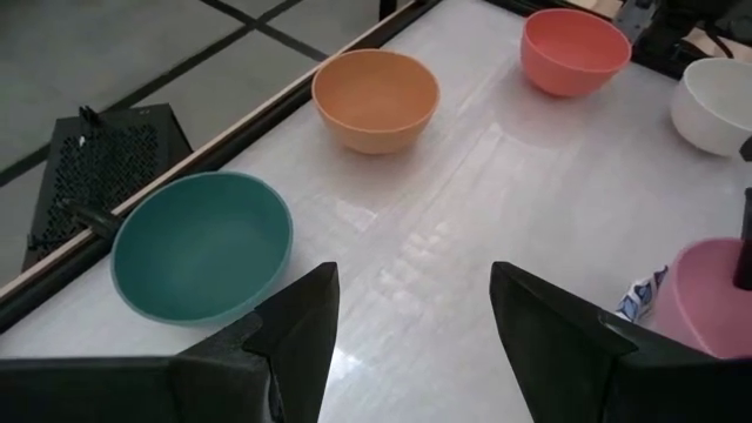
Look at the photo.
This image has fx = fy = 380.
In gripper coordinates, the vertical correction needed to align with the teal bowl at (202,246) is 4.2 inches down.
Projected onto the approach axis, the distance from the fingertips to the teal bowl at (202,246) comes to 10.1 inches.
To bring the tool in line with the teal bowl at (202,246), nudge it left.
